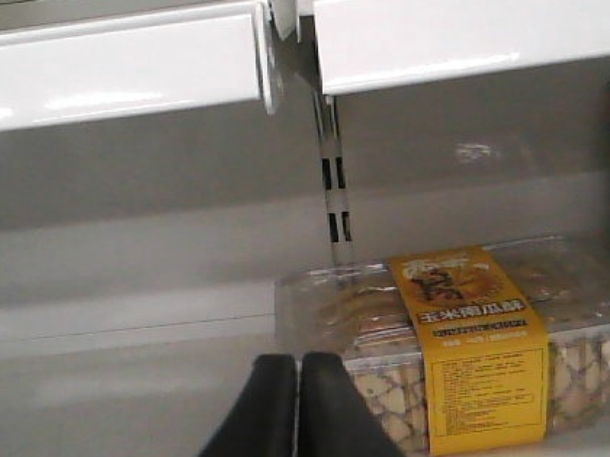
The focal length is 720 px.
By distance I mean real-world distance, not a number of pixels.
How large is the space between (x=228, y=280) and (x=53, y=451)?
19.9 cm

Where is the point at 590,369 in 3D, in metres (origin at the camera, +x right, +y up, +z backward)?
(0.170, -0.084, -0.430)

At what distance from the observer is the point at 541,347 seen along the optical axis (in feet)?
1.353

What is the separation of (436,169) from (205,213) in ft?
0.655

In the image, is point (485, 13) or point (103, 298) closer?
point (485, 13)

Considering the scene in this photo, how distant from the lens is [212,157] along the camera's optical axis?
600mm

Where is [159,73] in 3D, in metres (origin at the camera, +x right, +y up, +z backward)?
(-0.048, 0.051, -0.233)

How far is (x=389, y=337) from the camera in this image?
1.411 ft

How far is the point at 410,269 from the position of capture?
518 millimetres

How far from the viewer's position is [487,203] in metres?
0.598

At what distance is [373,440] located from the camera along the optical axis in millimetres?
88

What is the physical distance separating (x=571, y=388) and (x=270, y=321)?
0.285 m

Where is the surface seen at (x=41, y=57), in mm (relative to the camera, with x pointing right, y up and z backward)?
(-87, 56, -235)

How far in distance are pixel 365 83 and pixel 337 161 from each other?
1.281 ft

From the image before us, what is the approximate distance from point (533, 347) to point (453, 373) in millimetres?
48

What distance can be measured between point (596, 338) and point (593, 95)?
0.753 feet

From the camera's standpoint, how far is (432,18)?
0.203 metres

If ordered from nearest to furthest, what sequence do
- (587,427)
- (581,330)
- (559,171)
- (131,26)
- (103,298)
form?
(131,26) → (581,330) → (587,427) → (559,171) → (103,298)

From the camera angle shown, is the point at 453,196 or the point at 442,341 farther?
the point at 453,196

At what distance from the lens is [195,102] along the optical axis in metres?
0.233

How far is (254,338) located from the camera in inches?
25.38

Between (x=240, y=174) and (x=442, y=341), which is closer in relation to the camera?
(x=442, y=341)

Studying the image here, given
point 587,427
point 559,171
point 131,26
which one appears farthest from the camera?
point 559,171
